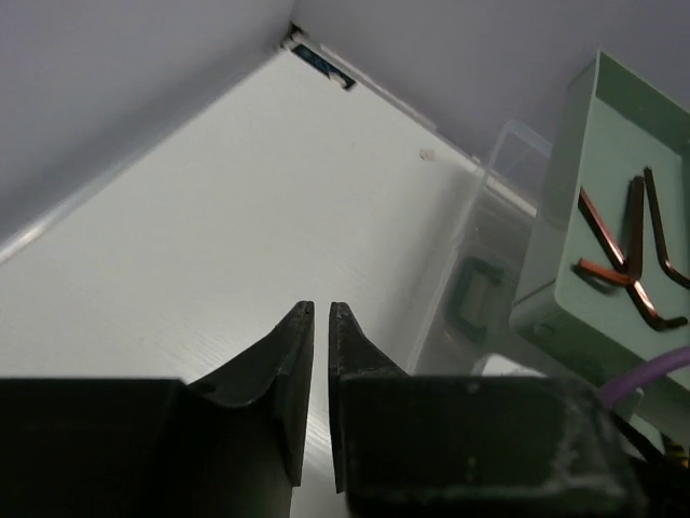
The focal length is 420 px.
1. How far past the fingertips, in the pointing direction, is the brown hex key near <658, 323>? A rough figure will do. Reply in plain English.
The brown hex key near <658, 323>: 0.09 m.
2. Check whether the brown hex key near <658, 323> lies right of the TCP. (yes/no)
Yes.
